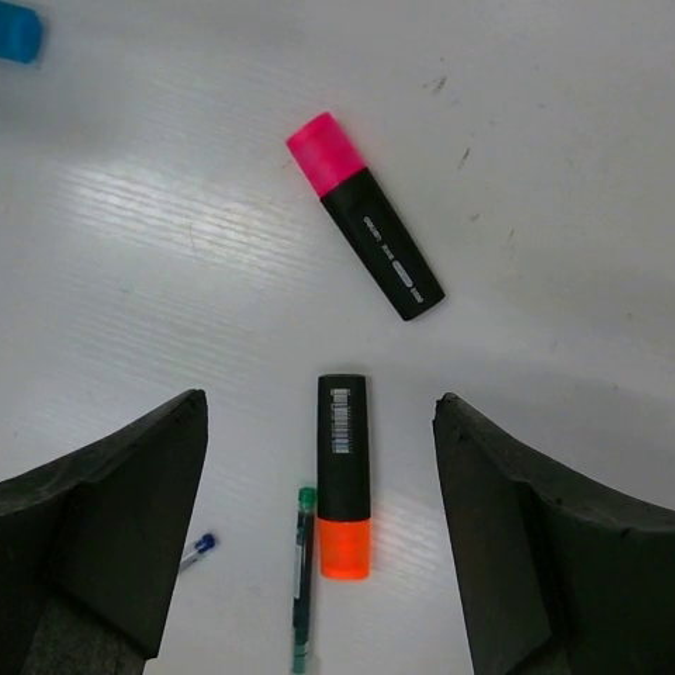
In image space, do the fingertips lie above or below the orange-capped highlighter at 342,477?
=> above
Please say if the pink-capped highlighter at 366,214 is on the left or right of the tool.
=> right
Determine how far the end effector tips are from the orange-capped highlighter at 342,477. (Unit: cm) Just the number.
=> 13.6
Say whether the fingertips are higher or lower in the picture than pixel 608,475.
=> higher
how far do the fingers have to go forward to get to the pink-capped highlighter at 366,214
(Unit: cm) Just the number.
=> 12.8
